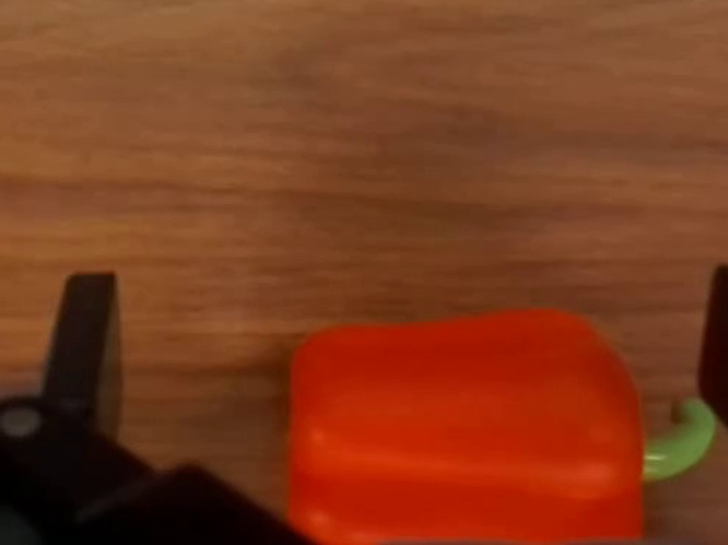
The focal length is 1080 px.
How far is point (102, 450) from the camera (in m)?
0.110
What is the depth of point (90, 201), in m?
0.206
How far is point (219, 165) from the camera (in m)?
0.206
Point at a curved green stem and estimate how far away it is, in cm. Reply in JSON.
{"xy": [683, 442], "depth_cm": 20.4}
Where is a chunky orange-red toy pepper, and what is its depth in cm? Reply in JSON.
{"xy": [465, 428], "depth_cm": 16.9}
